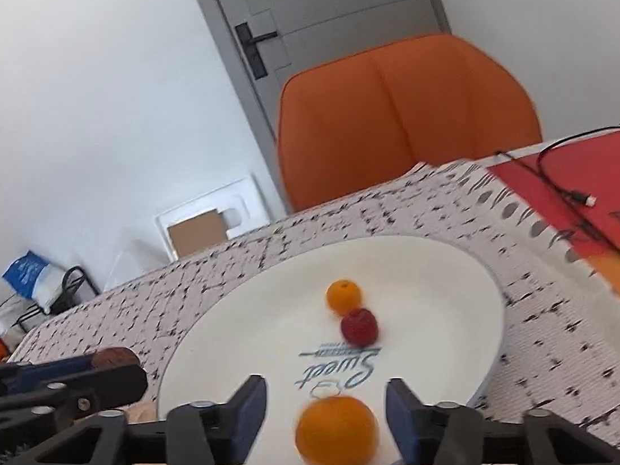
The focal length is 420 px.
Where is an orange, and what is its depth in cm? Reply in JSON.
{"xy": [344, 295], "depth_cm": 28.5}
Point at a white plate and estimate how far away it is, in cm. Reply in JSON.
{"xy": [435, 302], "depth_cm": 25.4}
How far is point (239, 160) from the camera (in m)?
1.647
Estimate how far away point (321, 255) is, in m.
0.315
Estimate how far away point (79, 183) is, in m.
1.617
